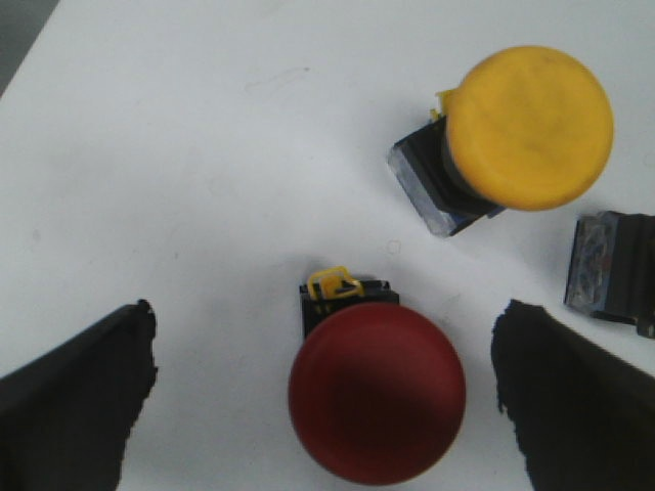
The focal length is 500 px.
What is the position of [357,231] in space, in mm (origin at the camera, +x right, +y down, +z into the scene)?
(11, 3, 186)

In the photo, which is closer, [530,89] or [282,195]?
[530,89]

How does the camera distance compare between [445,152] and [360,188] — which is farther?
[360,188]

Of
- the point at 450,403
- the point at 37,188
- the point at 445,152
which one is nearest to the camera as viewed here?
the point at 450,403

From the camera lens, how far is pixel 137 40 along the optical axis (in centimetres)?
18.5

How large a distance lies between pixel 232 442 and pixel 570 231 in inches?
5.78

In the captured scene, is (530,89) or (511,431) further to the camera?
(511,431)

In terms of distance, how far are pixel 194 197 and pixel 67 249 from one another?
47 mm

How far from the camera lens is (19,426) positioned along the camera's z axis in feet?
0.23

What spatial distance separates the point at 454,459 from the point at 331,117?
0.437 feet

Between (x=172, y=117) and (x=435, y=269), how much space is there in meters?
0.11

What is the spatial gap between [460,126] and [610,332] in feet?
0.42

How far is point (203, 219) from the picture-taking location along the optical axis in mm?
181

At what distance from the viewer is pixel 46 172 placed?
0.586ft

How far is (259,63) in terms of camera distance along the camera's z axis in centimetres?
18.7

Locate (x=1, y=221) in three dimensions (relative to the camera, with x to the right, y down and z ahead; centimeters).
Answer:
(-11.4, -0.1, 17.6)

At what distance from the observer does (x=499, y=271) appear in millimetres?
190

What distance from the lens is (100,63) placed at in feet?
0.60

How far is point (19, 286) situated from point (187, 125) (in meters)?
0.08

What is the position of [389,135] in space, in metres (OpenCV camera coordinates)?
(0.023, -0.033, 0.189)

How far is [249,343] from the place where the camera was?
0.18 meters

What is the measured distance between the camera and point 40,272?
17.6cm

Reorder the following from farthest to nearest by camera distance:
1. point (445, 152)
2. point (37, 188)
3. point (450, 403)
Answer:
point (37, 188), point (445, 152), point (450, 403)
